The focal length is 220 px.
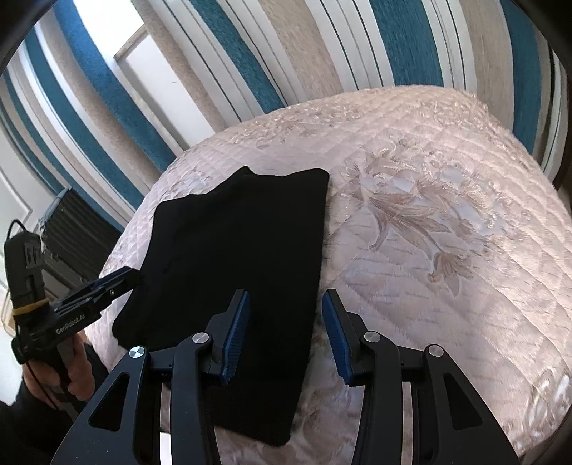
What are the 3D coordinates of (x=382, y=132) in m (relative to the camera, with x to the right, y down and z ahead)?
(0.112, -0.123, 0.214)

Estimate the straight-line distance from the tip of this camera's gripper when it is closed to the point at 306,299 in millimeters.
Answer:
14

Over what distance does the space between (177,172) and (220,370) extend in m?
0.45

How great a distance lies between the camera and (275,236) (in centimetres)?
17.0

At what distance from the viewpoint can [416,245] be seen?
123 mm

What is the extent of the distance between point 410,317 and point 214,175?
305 mm

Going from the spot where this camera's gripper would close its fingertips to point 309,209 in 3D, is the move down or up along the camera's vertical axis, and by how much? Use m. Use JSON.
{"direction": "up", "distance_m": 0.061}

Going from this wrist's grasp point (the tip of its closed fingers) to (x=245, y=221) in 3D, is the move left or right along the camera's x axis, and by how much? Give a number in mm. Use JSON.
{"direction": "left", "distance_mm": 35}

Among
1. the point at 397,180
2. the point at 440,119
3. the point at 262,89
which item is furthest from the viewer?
the point at 262,89

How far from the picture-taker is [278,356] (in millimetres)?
117

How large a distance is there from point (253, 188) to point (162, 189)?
287 mm

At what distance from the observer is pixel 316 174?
0.643 ft

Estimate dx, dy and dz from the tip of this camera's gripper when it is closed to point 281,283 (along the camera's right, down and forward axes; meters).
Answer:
(-0.003, -0.007, 0.016)

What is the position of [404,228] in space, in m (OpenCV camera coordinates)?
(0.081, -0.007, 0.134)

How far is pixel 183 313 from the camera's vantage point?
0.16m

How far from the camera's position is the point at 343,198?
0.18 meters

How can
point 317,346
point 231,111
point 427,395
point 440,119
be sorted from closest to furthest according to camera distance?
point 427,395, point 317,346, point 440,119, point 231,111

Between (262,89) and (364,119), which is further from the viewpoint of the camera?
(262,89)

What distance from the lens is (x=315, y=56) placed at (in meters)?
0.34

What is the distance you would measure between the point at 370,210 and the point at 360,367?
0.394 ft

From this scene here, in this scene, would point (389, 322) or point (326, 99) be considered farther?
point (326, 99)

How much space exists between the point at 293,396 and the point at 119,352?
217mm

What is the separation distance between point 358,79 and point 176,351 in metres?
0.58

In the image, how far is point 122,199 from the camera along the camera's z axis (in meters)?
0.87

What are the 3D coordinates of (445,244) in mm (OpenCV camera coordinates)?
(103, 4, 114)

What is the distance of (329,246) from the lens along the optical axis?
0.512 feet

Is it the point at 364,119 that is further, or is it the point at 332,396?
the point at 364,119
